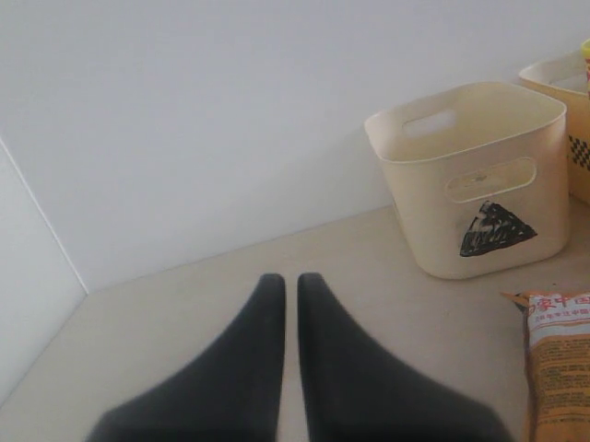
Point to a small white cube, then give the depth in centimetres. I can't see the small white cube here.
In this picture, how far from the camera is the surface at 165,354? Reply in plain English. Close to 51.8 centimetres.
Say the depth of the surface at 45,113. Reply in plain English. Roughly 64.9 centimetres from the viewpoint.
Quick one: depth of the orange-brown bag? Reply in plain English. The orange-brown bag sits about 29.7 centimetres away.
